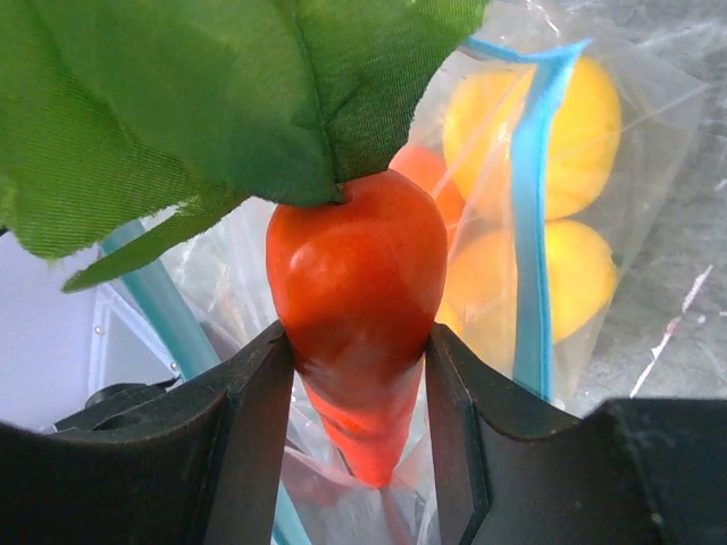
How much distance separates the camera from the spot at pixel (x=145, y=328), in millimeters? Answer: 539 mm
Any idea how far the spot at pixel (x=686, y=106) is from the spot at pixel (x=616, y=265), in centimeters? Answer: 7.8 cm
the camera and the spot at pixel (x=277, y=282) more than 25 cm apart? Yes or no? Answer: no
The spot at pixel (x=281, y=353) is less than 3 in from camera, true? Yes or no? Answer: no
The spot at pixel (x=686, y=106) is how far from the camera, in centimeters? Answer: 21.3 cm
